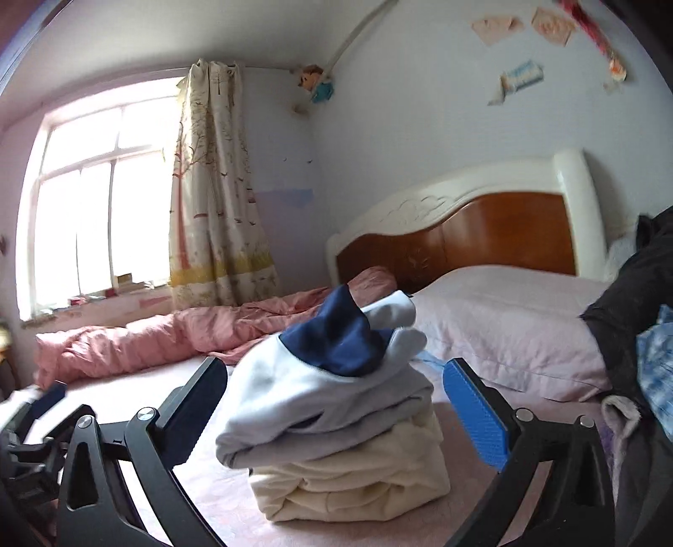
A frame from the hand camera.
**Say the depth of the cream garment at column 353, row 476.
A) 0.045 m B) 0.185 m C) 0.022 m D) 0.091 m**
B

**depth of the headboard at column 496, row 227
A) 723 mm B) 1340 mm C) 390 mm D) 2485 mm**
A

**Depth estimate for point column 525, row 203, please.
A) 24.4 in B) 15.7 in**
A

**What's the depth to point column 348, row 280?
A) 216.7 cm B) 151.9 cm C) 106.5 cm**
B

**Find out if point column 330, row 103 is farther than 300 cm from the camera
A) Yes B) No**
B

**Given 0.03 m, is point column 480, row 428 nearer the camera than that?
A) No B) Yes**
A

